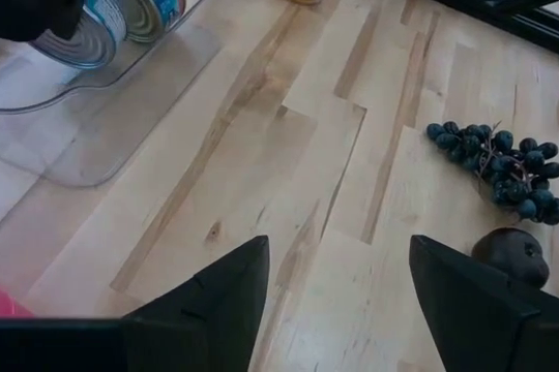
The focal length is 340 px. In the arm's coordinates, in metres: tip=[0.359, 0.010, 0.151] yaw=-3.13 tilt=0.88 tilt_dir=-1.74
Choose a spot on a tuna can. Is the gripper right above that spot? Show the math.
Tuna can: at (85, 52)
Going straight down, the gripper lands at: (279, 320)
Offset right in the image ≈ -0.186 m
Offset up in the image ≈ 0.207 m
Image right, in the arm's axes = (cos(yaw), sin(yaw)) = (cos(-3.13), sin(-3.13)) = (-1.000, -0.012)
Image up, in the arm's axes = (-sin(yaw), cos(yaw)) = (0.012, -1.000)
Move = offset right * image right + offset up * image up = -0.186 * (-1.000, -0.012) + 0.207 * (0.012, -1.000) = (0.188, -0.205) m
Target = tip + move = (0.359, 0.010) + (0.188, -0.205) = (0.547, -0.195) m
Length of the move = sqrt(0.188^2 + (-0.205)^2) = 0.278 m
Lined up (within 0.02 m)? 0.278 >= 0.02, so no
